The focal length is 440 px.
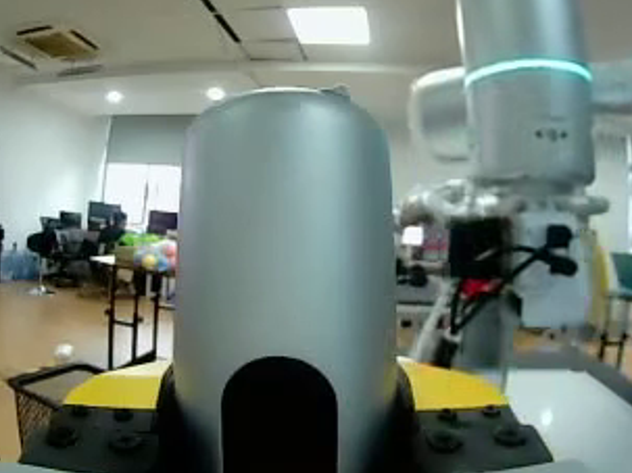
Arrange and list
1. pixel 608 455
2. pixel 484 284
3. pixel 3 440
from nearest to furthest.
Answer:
pixel 484 284 < pixel 608 455 < pixel 3 440

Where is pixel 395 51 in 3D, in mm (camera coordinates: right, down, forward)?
(726, -1637, 3649)

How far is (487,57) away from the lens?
266 mm

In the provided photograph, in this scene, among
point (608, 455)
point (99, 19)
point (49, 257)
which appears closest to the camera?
point (608, 455)

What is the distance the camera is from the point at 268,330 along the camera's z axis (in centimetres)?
8.0

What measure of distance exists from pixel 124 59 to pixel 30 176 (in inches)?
78.91

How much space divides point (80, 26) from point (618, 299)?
4.490 m

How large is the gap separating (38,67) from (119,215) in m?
2.032

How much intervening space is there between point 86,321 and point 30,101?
9.702 feet

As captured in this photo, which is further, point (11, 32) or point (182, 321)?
point (11, 32)

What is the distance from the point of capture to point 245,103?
87 mm

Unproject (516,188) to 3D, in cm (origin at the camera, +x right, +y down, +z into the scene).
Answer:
(13.3, -2.8, 27.0)

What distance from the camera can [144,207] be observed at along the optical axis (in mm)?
5448

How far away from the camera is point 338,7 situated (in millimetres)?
2943

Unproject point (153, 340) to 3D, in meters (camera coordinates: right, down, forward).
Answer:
(-1.086, 0.732, 2.806)

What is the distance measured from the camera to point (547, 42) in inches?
9.50

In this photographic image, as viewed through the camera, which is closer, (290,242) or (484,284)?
(290,242)

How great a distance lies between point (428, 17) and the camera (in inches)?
117.88

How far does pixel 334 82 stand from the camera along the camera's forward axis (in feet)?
14.254

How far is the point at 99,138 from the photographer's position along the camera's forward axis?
18.221 feet

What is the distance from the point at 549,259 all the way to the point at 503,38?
0.482ft

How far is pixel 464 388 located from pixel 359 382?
26 mm

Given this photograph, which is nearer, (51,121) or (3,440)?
(3,440)
